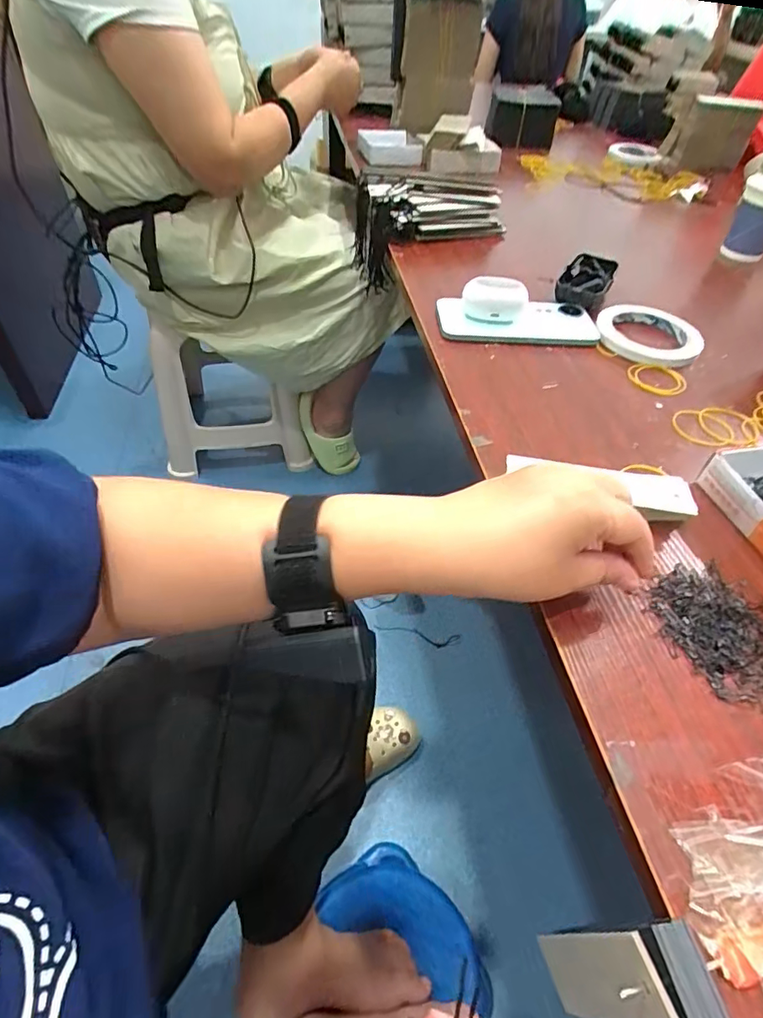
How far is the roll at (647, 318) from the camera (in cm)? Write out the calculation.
Edge pixels: (595, 325), (704, 344)
True size ≈ 11.4 cm
Apparent size = √((704 − 595)² + (344 − 325)²) = 111 px
Focal length ≈ 510 px
Depth = focal length × true size / apparent size = 510 × 11.4 / 111 = 52.4 cm
